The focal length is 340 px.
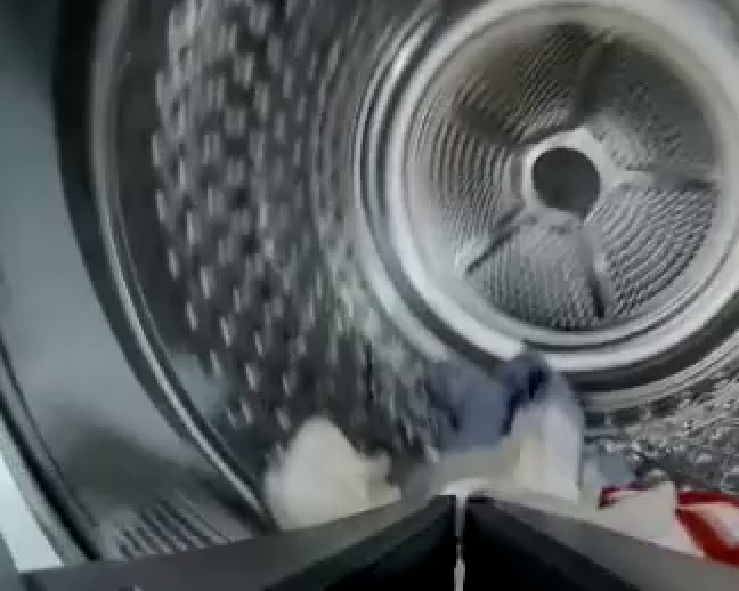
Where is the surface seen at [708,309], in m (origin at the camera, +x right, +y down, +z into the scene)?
(0.400, 0.008, 0.286)

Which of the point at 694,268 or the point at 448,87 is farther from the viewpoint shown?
the point at 448,87

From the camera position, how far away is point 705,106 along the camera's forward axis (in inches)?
9.91

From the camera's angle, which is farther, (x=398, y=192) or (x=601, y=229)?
(x=398, y=192)

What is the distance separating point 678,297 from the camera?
31.6 cm

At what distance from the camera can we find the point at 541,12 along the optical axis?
0.340 m

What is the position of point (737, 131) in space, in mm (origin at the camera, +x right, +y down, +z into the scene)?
(397, -206, 232)

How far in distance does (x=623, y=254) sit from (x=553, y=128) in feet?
0.607

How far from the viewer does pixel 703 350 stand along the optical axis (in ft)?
0.937

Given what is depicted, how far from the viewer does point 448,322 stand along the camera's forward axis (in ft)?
1.566

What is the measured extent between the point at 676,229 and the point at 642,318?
0.123 meters

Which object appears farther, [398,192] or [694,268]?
[398,192]

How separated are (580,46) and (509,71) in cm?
9.5

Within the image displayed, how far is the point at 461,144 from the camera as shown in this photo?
1.428ft

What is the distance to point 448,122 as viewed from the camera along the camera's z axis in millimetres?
435

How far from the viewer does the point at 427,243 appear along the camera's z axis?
1.573 feet

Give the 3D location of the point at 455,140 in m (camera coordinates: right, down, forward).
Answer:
(0.106, -0.211, 0.438)

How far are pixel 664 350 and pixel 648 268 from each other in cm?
10.9

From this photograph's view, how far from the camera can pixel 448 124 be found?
436 millimetres

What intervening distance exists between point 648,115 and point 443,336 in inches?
15.57

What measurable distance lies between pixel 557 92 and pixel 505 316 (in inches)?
12.04
